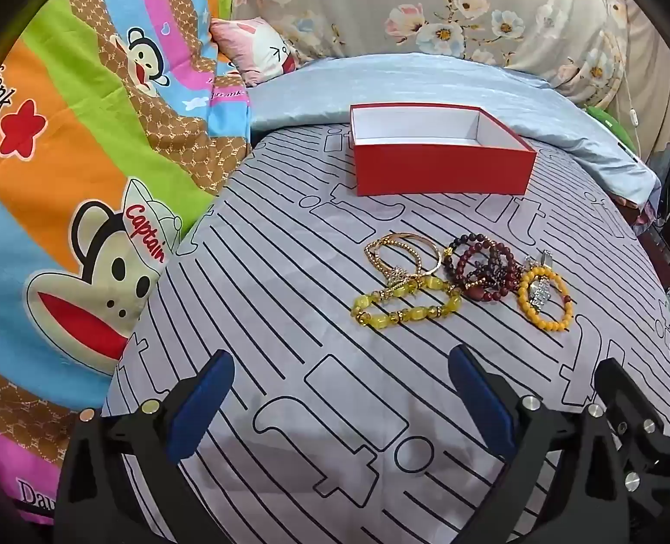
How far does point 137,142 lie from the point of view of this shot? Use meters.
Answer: 0.282
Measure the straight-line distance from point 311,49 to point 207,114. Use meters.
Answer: 0.838
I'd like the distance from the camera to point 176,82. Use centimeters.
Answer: 42.8
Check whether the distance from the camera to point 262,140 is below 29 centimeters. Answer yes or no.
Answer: No.
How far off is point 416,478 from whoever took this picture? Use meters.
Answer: 0.124
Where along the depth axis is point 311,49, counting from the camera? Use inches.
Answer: 35.7
